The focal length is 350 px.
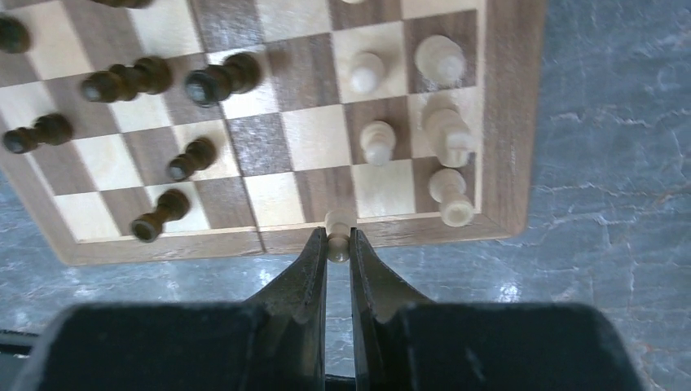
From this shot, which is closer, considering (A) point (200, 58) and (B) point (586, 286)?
(A) point (200, 58)

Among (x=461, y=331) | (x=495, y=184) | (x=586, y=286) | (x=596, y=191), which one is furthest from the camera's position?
(x=586, y=286)

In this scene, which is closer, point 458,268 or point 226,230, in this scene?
point 226,230

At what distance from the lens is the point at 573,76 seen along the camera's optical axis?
0.556ft

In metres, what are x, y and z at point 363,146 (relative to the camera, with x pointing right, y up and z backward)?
(0.009, 0.023, -0.161)

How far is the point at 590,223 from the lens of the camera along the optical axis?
0.669 feet

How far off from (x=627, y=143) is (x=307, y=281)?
188 mm

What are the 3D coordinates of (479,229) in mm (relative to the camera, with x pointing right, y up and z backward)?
(71, -17, -185)

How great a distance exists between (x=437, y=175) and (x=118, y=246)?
19.5 cm

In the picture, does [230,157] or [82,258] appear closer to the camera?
[230,157]

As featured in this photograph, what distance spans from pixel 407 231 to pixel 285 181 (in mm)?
70

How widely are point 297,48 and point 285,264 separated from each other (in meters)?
0.144

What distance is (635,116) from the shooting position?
0.573ft

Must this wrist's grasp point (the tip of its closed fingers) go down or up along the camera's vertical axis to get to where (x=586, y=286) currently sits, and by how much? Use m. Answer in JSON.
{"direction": "down", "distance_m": 0.040}

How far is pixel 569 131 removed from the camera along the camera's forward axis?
0.181 meters

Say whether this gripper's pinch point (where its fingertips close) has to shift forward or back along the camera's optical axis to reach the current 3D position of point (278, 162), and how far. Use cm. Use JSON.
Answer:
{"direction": "forward", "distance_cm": 2.9}

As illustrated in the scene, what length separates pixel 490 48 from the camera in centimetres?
14.5

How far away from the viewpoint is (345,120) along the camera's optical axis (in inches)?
6.50

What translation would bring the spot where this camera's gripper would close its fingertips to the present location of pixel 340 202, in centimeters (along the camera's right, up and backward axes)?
(0.0, 1.4, -3.6)

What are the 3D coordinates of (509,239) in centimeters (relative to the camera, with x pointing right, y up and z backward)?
(10.1, -2.7, -21.4)

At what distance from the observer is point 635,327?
0.235 m

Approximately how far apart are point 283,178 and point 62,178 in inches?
5.11

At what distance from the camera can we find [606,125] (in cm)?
17.8

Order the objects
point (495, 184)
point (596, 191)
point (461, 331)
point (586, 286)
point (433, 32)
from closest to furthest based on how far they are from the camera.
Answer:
point (461, 331)
point (433, 32)
point (495, 184)
point (596, 191)
point (586, 286)

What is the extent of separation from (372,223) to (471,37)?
99 mm

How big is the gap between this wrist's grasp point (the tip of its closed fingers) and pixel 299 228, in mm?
51

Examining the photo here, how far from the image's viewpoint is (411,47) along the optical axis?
0.148 meters
